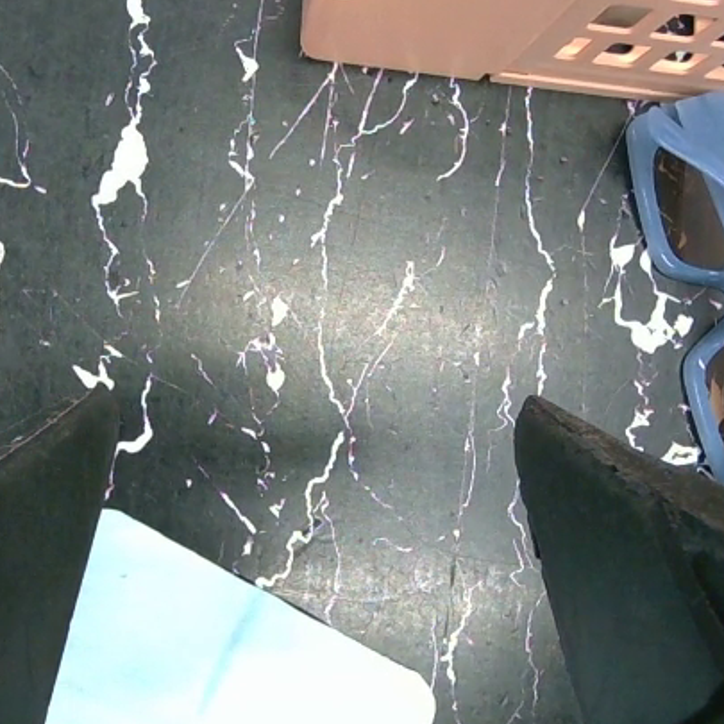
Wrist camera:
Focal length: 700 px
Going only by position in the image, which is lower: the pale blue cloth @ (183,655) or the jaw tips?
The pale blue cloth @ (183,655)
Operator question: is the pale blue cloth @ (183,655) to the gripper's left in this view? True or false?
True
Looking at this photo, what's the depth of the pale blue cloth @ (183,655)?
22.0 centimeters
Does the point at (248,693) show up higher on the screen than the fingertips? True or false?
False
